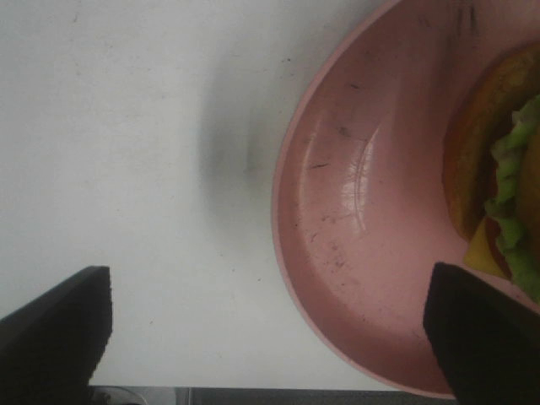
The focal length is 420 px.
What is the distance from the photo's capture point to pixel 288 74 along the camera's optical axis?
7.72 inches

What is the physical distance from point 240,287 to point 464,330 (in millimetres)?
137

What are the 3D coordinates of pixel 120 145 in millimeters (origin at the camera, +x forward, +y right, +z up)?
(198, -70, 19)

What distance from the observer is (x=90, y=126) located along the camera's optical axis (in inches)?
7.67

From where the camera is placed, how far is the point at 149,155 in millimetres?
201

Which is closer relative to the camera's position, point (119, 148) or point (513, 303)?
point (513, 303)

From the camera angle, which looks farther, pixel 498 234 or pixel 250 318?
pixel 250 318

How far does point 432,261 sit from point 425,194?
0.039 m

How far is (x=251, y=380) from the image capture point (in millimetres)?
238

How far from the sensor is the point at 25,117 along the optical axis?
19.2cm

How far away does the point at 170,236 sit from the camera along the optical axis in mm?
212

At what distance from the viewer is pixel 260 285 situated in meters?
0.223

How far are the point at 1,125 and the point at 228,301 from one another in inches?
5.38

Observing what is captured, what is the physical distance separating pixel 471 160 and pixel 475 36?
5.7cm

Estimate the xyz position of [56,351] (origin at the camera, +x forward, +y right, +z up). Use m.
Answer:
(0.090, -0.045, -0.035)

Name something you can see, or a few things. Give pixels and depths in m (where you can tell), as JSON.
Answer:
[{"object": "round pink plate", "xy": [354, 253], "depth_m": 0.222}, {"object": "burger", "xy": [498, 181]}]

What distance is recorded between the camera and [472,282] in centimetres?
10.4

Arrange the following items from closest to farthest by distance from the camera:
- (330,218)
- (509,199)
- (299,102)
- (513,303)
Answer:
(513,303), (509,199), (299,102), (330,218)
